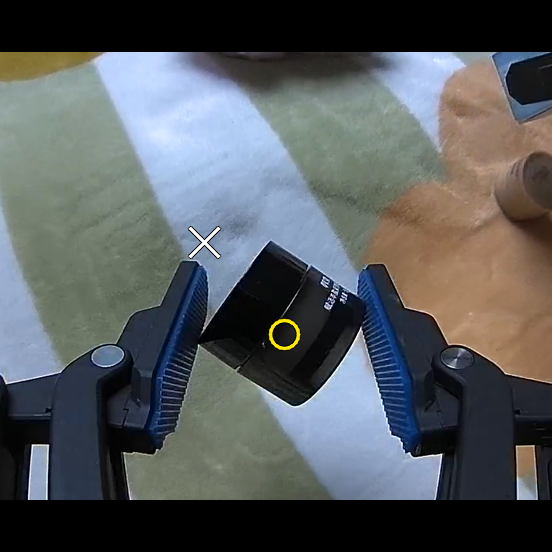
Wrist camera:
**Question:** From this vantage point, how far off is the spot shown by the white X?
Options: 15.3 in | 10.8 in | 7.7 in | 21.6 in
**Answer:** 7.7 in

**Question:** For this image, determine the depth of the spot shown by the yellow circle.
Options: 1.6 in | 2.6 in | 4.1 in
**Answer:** 4.1 in

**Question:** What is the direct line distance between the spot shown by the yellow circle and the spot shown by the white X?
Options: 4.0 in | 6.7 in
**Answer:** 4.0 in

